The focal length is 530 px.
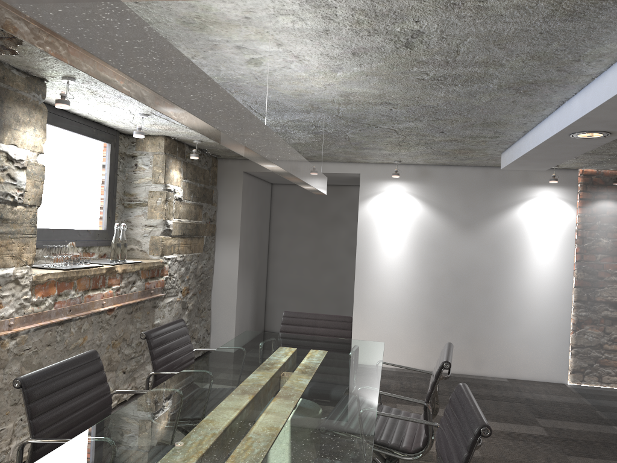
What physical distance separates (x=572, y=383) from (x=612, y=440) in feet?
4.64

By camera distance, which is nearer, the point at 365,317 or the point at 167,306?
the point at 167,306

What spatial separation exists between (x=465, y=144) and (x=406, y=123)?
0.90 metres

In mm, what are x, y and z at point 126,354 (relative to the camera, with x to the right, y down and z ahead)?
(-1387, 933, 4065)

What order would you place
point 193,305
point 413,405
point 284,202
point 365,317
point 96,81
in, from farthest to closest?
point 284,202 > point 365,317 > point 193,305 > point 413,405 > point 96,81

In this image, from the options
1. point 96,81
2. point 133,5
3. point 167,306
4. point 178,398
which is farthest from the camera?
point 167,306

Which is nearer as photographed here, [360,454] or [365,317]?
[360,454]

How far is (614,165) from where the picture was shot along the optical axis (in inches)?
175

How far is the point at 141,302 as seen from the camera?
427 cm

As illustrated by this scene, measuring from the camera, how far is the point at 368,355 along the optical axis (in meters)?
2.97

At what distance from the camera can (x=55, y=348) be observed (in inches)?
126

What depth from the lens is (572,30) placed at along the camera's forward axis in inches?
75.3

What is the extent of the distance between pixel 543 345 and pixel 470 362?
74 centimetres

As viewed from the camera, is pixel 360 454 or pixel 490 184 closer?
pixel 360 454

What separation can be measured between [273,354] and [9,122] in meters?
1.83

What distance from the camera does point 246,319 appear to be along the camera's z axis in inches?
250

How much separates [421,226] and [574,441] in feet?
8.12

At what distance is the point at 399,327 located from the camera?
18.4 feet

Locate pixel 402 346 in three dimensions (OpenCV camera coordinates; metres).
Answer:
(0.98, 1.20, 5.61)

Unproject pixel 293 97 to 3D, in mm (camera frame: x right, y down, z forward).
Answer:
(-89, -773, 3079)

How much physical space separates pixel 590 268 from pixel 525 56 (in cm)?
334

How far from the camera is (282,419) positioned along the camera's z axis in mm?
1904

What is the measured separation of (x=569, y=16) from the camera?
1.80m
